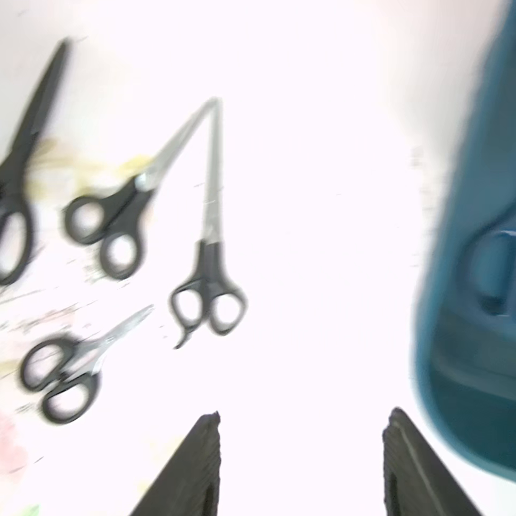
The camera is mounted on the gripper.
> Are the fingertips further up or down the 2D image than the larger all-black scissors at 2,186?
down
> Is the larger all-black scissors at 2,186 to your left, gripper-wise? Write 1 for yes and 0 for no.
1
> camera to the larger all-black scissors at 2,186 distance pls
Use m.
about 0.261 metres
